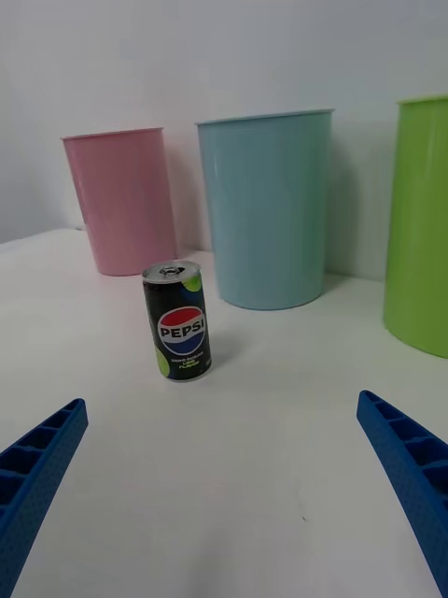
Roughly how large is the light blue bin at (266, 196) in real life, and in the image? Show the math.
True size ≈ 21.7 cm
Edges: (264, 116), (284, 308)
Apparent size = √((284 - 264)² + (308 - 116)²) = 193 px
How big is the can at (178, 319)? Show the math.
True size ≈ 11.2 cm
Edges: (169, 262), (188, 380)
Apparent size = √((188 - 169)² + (380 - 262)²) = 120 px
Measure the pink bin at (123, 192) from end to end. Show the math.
True size ≈ 21.7 cm
Edges: (112, 133), (129, 274)
Apparent size = √((129 - 112)² + (274 - 133)²) = 142 px
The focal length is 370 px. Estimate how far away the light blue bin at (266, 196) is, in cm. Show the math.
Depth = focal length · true size / apparent size = 370 · 21.7 / 193 = 41.6 cm
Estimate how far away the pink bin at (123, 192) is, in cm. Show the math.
Depth = focal length · true size / apparent size = 370 · 21.7 / 142 = 56.5 cm
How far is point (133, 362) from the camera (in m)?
0.384
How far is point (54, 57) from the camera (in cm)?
74.8
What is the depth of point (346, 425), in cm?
28.0
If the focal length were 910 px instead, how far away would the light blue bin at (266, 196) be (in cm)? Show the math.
Depth = focal length · true size / apparent size = 910 · 21.7 / 193 = 102.3 cm
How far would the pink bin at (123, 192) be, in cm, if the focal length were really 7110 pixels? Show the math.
Depth = focal length · true size / apparent size = 7110 · 21.7 / 142 = 1086.5 cm
